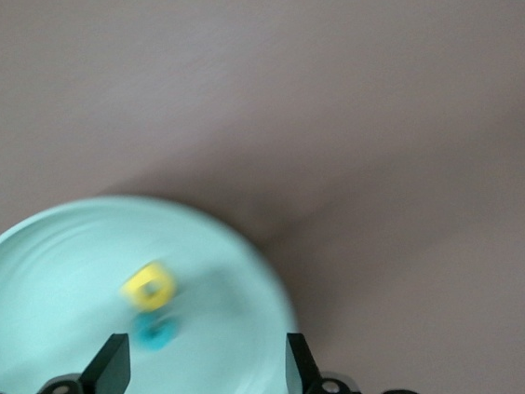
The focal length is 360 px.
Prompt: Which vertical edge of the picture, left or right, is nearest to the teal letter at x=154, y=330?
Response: left

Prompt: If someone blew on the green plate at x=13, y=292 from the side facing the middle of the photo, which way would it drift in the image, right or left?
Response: left

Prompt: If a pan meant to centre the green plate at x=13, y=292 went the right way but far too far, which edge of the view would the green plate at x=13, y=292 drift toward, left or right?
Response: right

